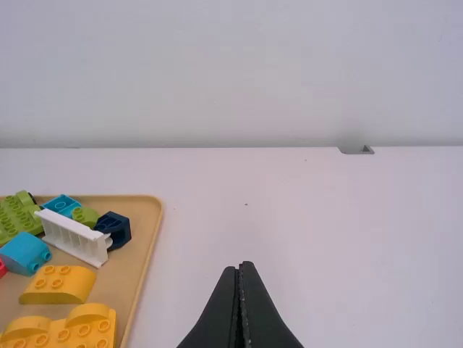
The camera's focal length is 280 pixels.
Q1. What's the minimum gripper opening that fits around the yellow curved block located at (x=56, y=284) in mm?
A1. ~36 millimeters.

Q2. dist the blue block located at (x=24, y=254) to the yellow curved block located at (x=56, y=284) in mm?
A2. ~61 millimeters.

